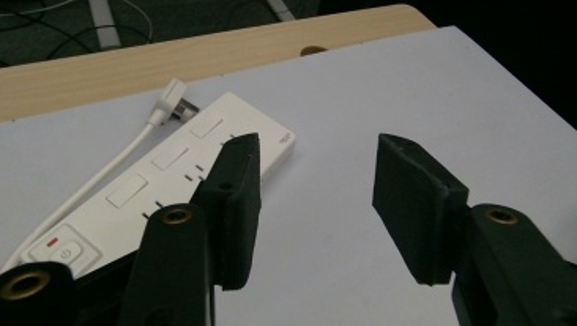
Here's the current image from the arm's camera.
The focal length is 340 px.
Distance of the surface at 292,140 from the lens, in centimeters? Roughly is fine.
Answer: 31 centimeters
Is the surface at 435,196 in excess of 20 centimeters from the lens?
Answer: No
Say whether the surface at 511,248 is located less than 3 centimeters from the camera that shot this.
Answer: No
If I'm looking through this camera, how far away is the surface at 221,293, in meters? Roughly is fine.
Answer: 0.25 meters
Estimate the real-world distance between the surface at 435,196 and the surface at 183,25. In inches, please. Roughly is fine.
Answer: 60 inches
